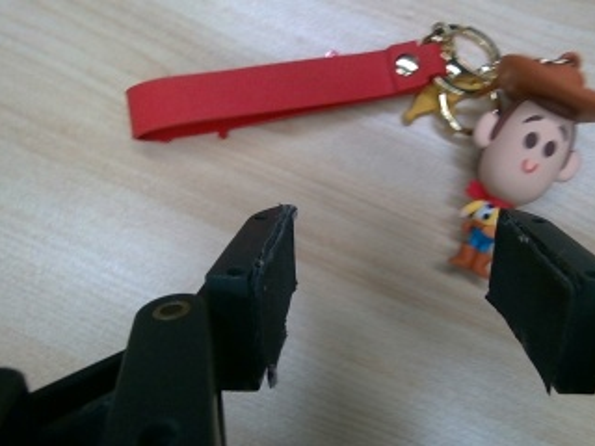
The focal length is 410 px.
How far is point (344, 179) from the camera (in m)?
0.145
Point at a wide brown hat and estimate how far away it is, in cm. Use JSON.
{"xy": [534, 78], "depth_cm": 11.9}
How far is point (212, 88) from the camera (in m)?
0.131
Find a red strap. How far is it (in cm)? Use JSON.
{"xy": [192, 104], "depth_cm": 13.0}
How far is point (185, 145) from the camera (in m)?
0.145
